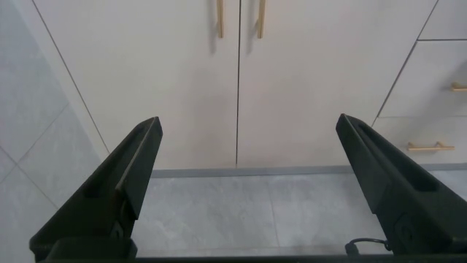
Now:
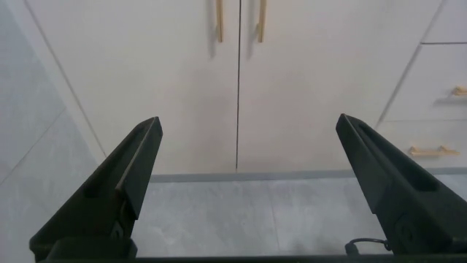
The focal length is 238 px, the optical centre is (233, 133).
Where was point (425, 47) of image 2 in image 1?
[420, 44]
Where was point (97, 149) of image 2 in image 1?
[100, 144]
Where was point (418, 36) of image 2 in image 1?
[414, 34]
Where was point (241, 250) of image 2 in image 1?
[240, 244]
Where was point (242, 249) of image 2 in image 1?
[242, 243]
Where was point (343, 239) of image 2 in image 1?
[342, 234]
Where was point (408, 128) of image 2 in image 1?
[406, 124]
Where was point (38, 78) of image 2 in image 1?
[42, 74]
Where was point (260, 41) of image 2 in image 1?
[259, 37]
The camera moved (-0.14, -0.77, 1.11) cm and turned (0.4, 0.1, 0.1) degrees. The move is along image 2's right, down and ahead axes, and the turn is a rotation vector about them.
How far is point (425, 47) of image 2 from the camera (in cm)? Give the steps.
Same point in image 1: (420, 44)
Lens distortion: small
With the camera's turn undone = (420, 44) rotated by (-0.4, -0.1, -0.1) degrees = (419, 46)
Shift in x = 419 - 425 = -6 px, too small to triangulate
Depth ≈ 54.5 cm
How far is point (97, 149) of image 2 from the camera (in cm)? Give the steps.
Same point in image 1: (100, 144)
Lens distortion: small
With the camera's turn undone = (100, 144) rotated by (-0.4, -0.1, -0.1) degrees = (99, 146)
Shift in y = 146 - 149 = -3 px, too small to triangulate
Depth ≈ 68.9 cm
